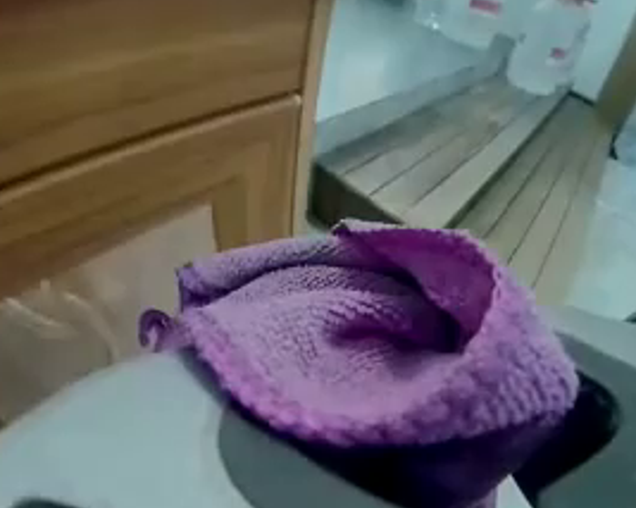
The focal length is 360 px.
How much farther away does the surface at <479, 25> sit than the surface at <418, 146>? 38.6 cm
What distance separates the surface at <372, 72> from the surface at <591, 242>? 99.8 cm
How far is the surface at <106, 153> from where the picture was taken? 14.1 cm
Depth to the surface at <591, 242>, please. 107.8 cm
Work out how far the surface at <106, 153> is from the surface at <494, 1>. 185.2 cm
